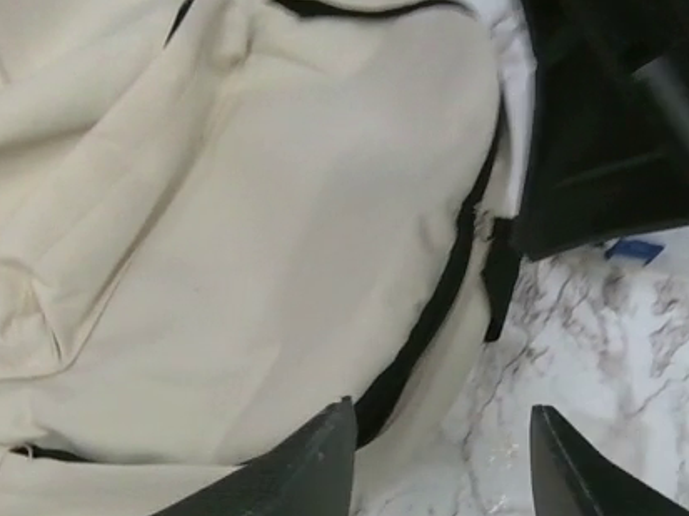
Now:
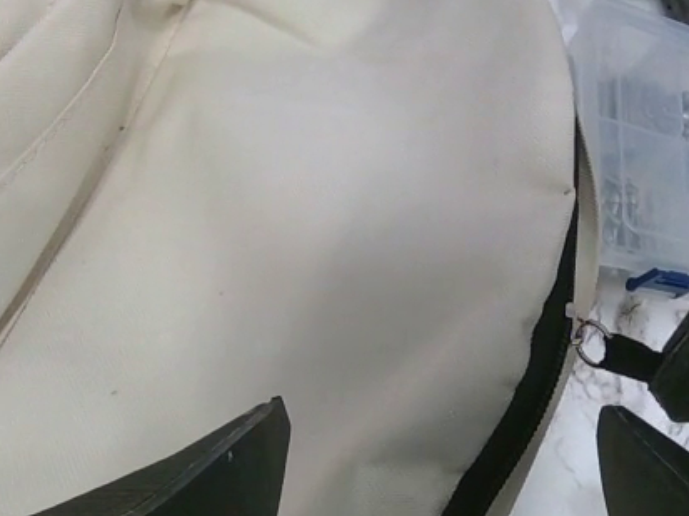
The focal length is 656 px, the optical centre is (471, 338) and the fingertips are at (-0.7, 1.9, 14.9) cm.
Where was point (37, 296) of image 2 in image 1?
[150, 238]
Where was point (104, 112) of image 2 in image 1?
[189, 127]
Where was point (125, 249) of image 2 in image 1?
[208, 213]
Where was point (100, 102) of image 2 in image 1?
[187, 120]
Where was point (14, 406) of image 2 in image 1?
[137, 305]
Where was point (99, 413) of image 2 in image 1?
[188, 301]
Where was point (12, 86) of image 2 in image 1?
[133, 106]
